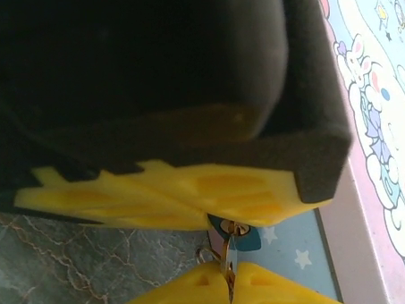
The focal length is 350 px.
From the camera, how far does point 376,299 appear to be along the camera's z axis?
99 millimetres

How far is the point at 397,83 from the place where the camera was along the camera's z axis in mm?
145

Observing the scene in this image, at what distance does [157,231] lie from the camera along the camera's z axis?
0.139m

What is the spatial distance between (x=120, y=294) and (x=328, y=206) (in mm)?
76

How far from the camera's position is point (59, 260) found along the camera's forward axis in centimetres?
11.4

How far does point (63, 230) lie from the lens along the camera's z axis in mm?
117

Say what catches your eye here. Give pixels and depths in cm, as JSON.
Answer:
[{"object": "key", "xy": [230, 252], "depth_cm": 9.0}]

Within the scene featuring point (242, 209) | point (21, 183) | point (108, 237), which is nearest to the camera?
point (21, 183)

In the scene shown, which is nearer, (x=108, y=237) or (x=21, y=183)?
(x=21, y=183)

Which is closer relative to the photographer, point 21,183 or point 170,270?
point 21,183

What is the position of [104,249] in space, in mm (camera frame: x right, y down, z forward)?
(-34, 34, 124)

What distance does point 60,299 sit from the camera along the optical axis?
11.1 cm

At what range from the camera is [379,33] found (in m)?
0.147

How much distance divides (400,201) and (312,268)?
4.0 cm

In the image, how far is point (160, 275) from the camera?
0.134 m

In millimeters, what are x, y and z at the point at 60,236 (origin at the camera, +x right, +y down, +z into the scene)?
(-45, 27, 116)

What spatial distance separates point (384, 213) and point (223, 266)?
5.8cm

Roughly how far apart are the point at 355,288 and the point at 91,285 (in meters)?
0.084
